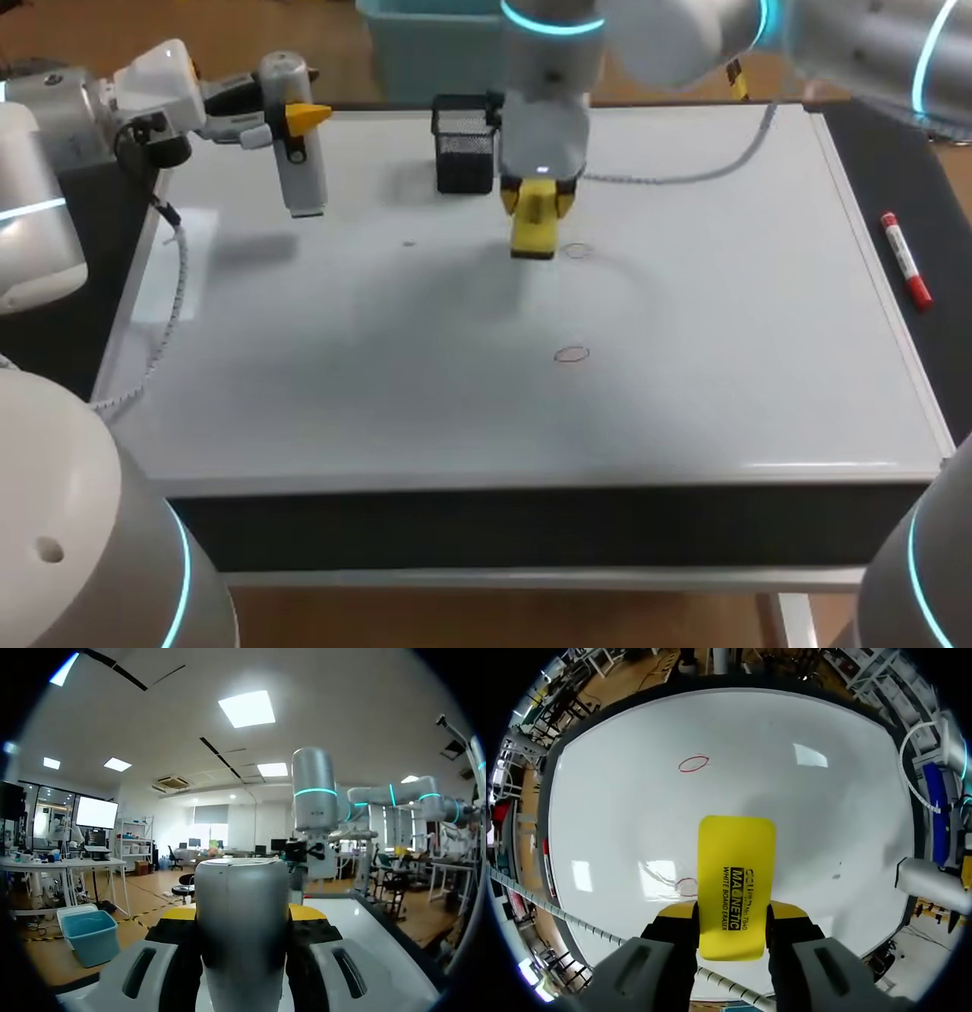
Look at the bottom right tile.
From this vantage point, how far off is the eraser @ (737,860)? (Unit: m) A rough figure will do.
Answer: Approximately 0.09m.
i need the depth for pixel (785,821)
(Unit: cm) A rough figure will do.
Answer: Its depth is about 19cm.
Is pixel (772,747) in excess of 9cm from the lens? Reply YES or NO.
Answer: YES
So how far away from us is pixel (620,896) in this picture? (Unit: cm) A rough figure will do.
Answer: Maybe 18cm.
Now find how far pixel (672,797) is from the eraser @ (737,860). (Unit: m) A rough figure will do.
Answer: ~0.14m
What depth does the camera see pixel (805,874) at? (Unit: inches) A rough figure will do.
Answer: I'd estimate 8in.
